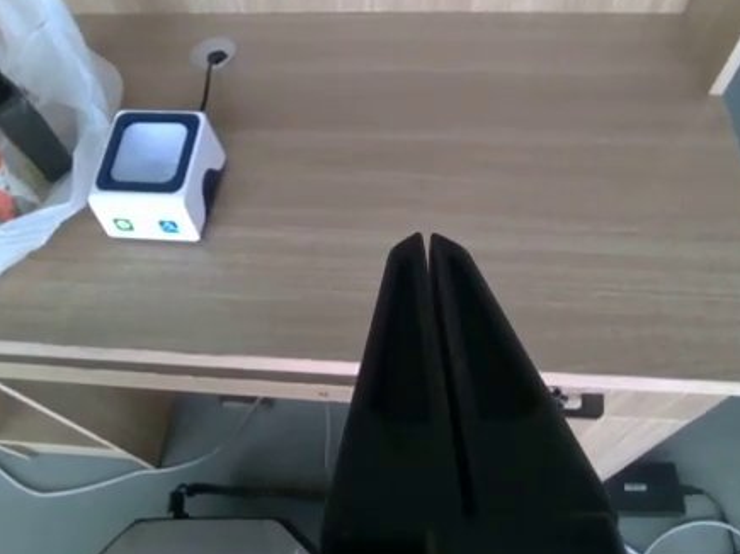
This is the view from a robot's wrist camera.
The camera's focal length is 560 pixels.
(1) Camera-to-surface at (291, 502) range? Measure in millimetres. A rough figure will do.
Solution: 1074
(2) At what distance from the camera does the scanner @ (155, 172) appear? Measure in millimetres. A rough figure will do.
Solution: 507
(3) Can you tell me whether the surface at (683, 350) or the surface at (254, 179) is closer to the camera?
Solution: surface at (683, 350)
